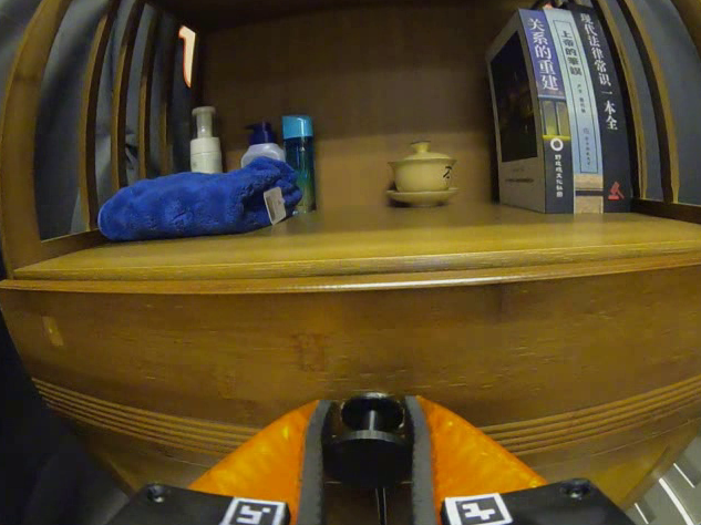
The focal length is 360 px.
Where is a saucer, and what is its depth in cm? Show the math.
Location: (416, 197)
Opposite edges: (390, 197), (450, 197)
Span in the image = 450 − 390 = 60 px
True span ≈ 6.9 cm
Distance = focal length × true span / span in the image = 360 × 6.9 / 60 = 41.4 cm
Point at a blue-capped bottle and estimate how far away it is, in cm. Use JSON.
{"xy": [294, 123], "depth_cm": 41.4}
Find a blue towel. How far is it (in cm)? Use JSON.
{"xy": [189, 203], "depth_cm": 27.0}
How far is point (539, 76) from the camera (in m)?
0.27
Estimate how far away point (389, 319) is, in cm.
15.9
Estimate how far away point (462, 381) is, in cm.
16.2
